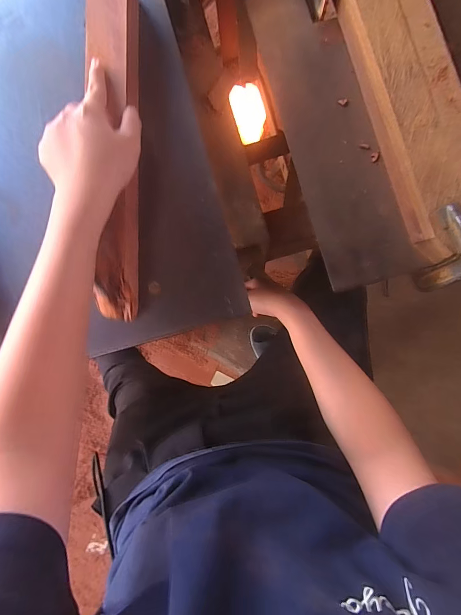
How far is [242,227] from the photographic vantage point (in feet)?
1.528

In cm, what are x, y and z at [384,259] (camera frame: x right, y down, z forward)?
(20.0, -6.0, 41.9)

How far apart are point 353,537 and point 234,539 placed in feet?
0.355

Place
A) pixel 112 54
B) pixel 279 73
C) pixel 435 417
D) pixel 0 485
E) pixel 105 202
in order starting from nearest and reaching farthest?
1. pixel 0 485
2. pixel 105 202
3. pixel 112 54
4. pixel 279 73
5. pixel 435 417

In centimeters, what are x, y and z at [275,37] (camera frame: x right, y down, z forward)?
(6.5, -37.7, 48.5)

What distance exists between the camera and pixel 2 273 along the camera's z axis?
39.0 cm

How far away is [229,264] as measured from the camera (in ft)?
1.216

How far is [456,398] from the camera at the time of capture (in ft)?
3.275

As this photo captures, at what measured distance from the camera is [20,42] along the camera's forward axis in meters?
0.444

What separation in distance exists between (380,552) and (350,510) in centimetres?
8.2

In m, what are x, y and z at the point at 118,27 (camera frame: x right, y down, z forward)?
(-0.124, -0.310, 0.391)

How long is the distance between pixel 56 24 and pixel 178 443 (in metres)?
0.545

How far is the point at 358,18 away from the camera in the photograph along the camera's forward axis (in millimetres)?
426

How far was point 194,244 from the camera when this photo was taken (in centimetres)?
38.1

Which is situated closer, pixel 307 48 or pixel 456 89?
pixel 456 89

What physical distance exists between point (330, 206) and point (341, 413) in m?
0.263

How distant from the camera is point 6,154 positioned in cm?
41.8

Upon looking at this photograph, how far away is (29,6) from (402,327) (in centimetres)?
111.1

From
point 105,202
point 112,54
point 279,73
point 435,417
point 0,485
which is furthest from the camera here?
point 435,417

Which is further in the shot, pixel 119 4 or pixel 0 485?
pixel 119 4

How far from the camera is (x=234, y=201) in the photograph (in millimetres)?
473

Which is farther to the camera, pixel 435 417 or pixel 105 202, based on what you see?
pixel 435 417

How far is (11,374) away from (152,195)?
0.257 meters
